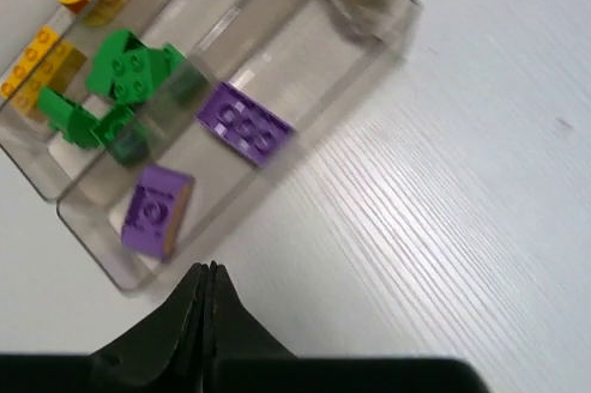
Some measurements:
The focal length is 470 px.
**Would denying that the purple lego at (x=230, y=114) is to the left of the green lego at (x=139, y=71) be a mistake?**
No

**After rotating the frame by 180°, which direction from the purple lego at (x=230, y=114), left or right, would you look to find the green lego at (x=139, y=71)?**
Right

